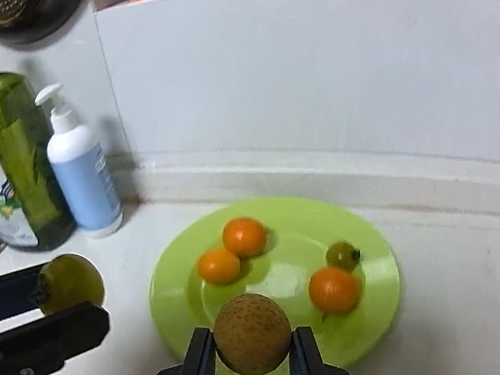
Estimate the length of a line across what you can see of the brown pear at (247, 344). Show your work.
True size ~ 2.7 cm
Edges: (238, 373), (264, 296)
Apparent size = sqrt((264 - 238)**2 + (373 - 296)**2) = 81 px
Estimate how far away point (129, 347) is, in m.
0.300
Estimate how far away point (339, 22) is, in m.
0.299
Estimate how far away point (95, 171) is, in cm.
37.3
